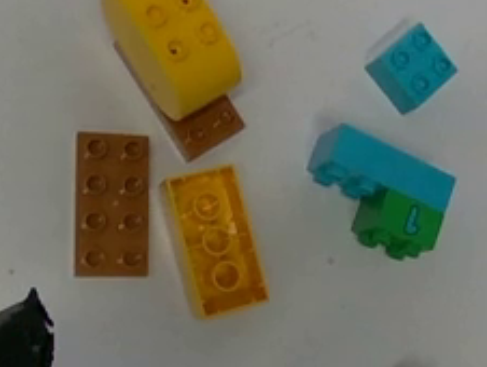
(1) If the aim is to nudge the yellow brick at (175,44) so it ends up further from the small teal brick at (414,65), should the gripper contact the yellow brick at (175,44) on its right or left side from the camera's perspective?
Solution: right
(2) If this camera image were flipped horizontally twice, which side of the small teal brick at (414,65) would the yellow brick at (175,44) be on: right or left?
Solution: left
